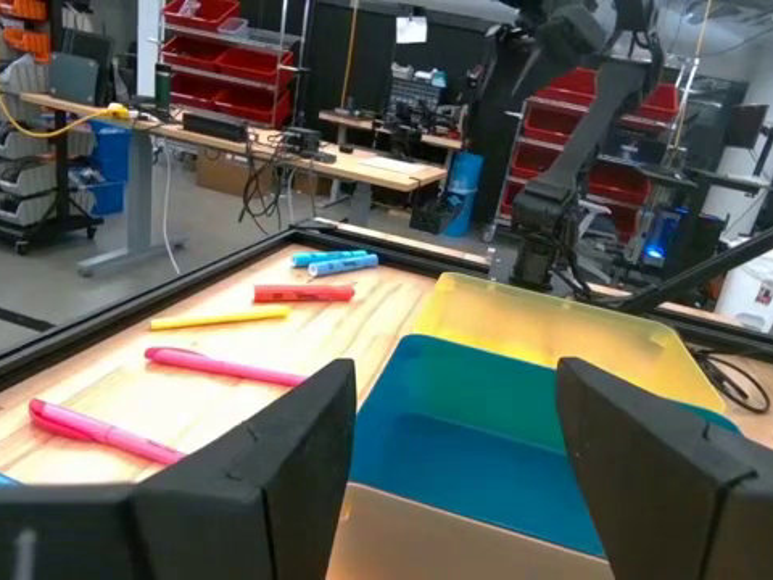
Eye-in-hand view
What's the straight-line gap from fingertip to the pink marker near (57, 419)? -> 13.2 in
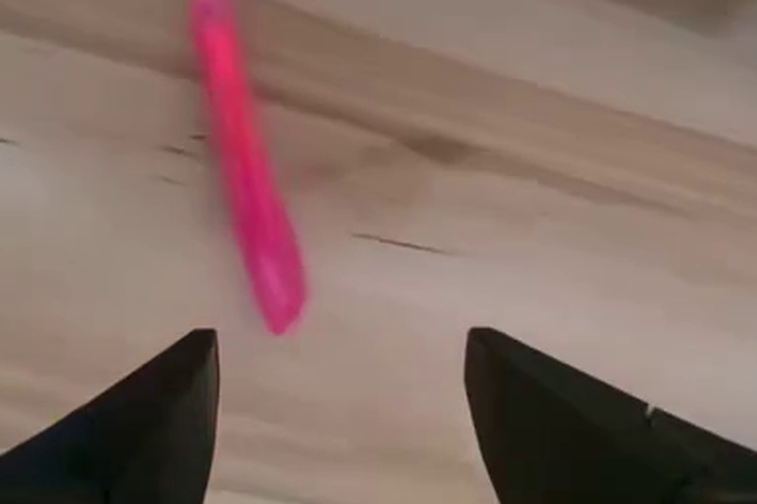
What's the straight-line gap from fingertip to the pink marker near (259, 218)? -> 2.6 in
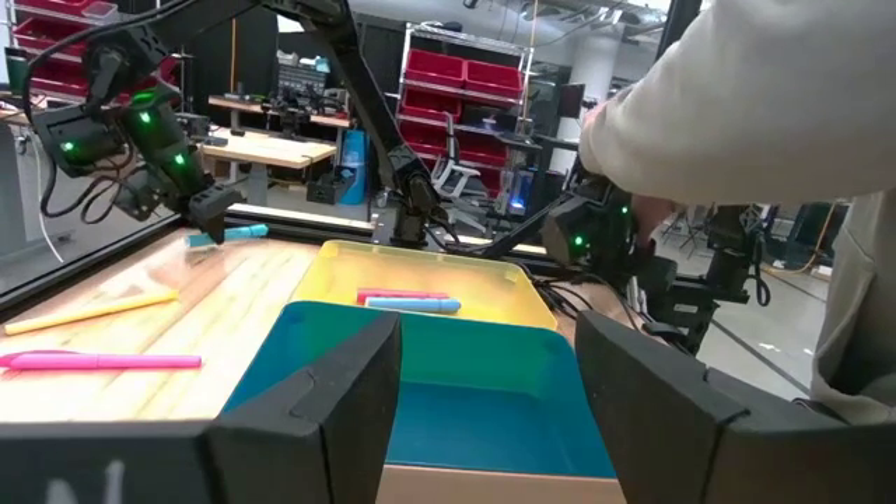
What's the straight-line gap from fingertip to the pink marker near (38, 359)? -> 16.7 in
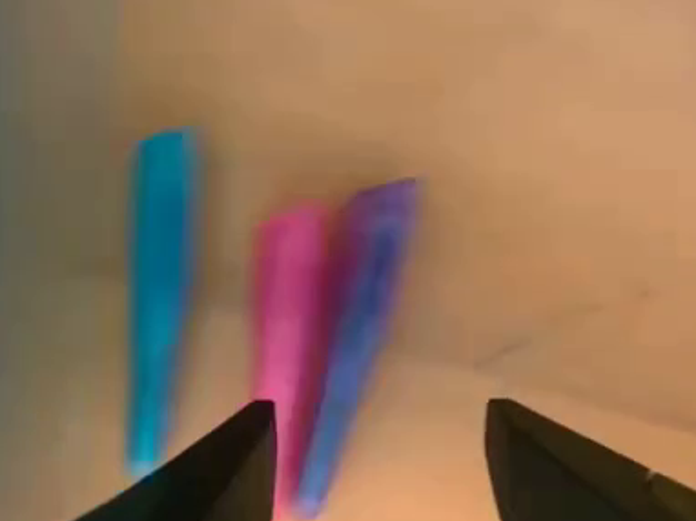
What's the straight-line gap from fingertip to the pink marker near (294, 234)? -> 1.7 in
